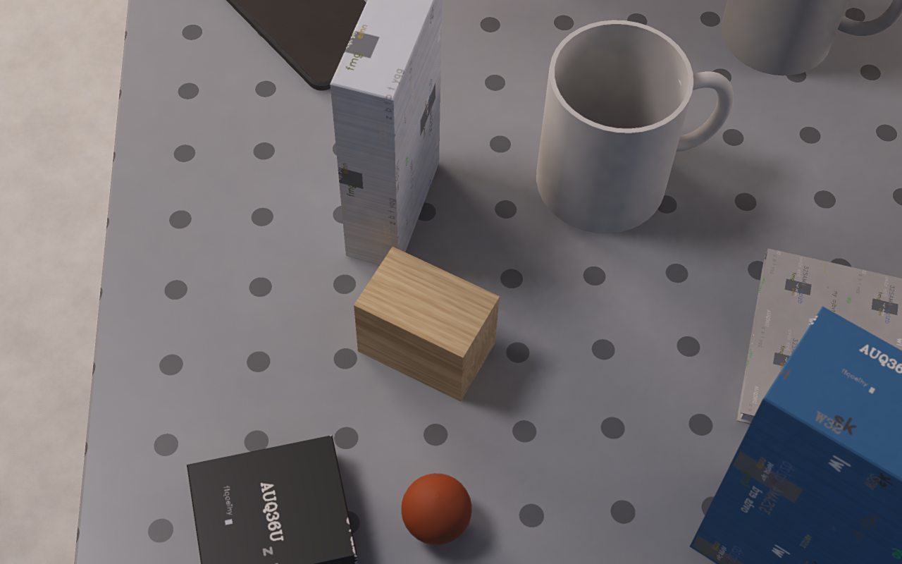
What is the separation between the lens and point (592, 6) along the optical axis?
97.9cm

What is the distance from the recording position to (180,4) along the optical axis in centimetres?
97.3

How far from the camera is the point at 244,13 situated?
3.151ft

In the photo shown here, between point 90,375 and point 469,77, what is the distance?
1.051 m

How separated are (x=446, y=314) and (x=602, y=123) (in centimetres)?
21.2

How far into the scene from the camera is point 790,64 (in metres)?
0.940

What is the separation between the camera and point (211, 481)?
75.7 cm

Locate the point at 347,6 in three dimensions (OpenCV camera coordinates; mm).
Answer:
(-74, -197, 964)

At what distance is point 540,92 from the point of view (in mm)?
938

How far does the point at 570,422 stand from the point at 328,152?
251mm

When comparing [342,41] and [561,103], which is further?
[342,41]

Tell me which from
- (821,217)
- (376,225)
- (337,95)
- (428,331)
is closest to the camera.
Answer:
(337,95)

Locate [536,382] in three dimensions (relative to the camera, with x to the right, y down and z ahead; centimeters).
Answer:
(5.2, 6.1, 82.3)

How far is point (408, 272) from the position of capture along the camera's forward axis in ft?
2.606

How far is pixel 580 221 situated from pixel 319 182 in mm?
174

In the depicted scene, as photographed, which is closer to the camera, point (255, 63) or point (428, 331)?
point (428, 331)

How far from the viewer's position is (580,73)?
86.2cm
